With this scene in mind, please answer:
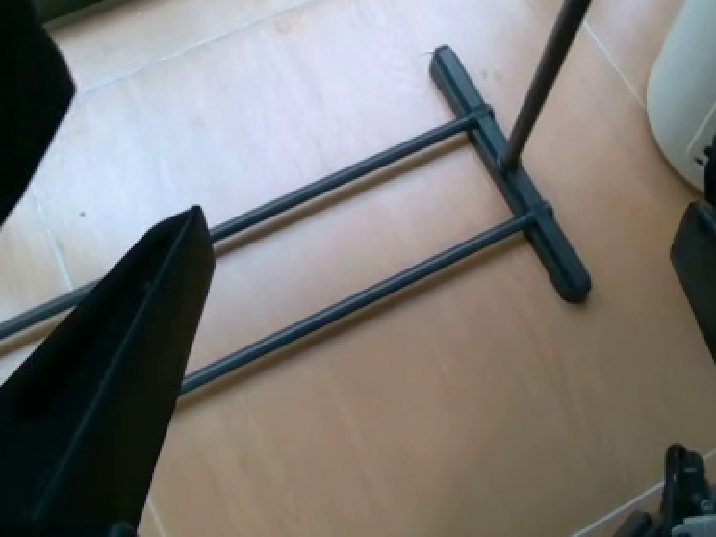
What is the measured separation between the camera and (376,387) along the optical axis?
0.786 meters

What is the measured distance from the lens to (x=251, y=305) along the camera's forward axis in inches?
32.42

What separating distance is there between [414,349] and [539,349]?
15.9 cm

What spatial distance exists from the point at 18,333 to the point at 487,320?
59.4cm

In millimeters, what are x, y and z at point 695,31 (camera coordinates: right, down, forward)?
(381, -268, 680)

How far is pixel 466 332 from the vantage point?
80.2 centimetres

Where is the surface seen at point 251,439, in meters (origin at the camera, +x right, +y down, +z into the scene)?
(-0.128, 0.206, 0.776)

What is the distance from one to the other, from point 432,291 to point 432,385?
0.121 metres

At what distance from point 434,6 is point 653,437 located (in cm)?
68.1

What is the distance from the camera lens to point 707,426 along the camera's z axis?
0.759 m

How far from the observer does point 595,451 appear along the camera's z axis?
0.756 metres

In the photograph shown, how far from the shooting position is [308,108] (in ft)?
2.950

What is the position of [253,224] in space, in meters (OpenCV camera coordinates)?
(-0.138, -0.059, 0.840)

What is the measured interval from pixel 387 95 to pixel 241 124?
0.211 meters

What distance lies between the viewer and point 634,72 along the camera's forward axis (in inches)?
35.65

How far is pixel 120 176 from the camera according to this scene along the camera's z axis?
88.0cm

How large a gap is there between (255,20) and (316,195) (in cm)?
30.4

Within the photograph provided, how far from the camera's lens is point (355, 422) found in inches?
30.54
